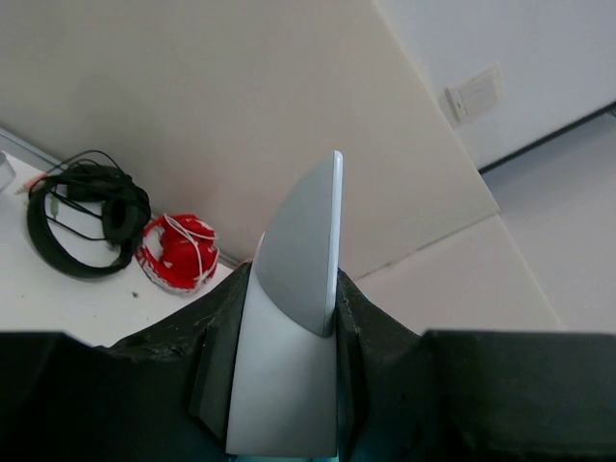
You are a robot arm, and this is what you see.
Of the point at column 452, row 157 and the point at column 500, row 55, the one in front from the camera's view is the point at column 500, row 55.
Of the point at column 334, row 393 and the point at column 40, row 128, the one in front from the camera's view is the point at column 334, row 393.
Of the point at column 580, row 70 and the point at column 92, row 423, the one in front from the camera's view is the point at column 92, row 423.
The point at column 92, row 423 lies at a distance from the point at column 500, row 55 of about 70.4 cm.
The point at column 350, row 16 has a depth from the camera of 48.7 cm.
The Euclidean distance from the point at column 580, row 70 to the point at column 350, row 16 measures 42.6 cm.
